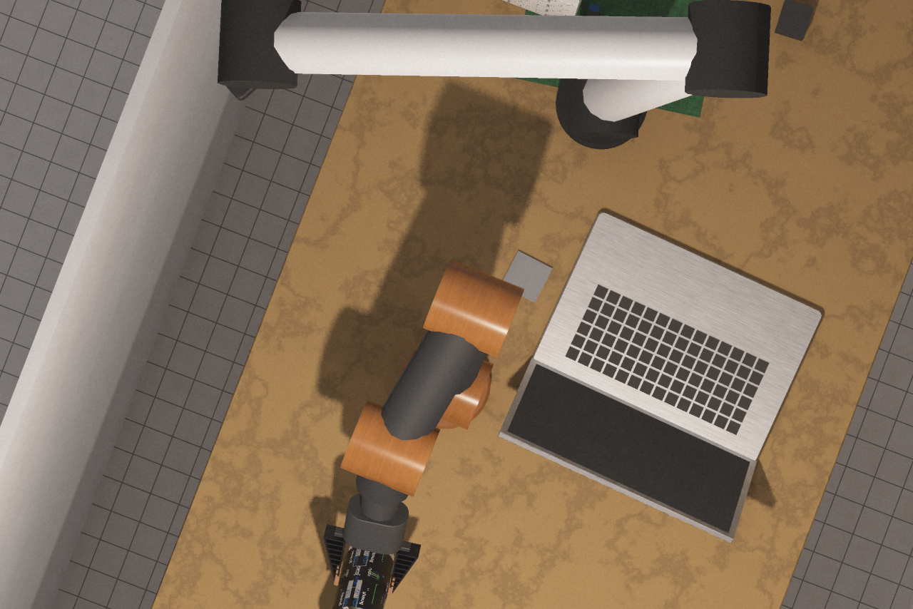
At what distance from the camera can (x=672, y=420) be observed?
477.9 centimetres

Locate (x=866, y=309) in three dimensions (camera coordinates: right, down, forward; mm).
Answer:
(574, 7, 4796)

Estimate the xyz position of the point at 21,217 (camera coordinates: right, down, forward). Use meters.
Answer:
(-0.728, -0.146, 5.727)

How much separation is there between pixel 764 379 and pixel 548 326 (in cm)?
31.0

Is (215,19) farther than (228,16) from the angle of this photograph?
Yes

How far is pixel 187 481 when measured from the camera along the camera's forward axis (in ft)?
18.739

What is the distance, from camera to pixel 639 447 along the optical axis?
469.4 centimetres

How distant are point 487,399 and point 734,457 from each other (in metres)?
0.353

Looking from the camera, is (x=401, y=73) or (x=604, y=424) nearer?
(x=401, y=73)

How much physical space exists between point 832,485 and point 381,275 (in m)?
1.219

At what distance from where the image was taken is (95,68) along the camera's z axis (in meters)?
5.736

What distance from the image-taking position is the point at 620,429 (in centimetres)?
471.4

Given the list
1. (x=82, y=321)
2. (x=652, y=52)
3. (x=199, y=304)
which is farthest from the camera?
(x=199, y=304)

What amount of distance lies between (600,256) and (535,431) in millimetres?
300

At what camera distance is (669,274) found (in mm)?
4786

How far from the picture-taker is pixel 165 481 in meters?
5.712

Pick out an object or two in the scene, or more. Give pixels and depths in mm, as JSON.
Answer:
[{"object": "laptop", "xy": [661, 375], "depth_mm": 4780}, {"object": "block", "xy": [794, 20], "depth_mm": 4775}]

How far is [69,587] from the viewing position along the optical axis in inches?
224.63
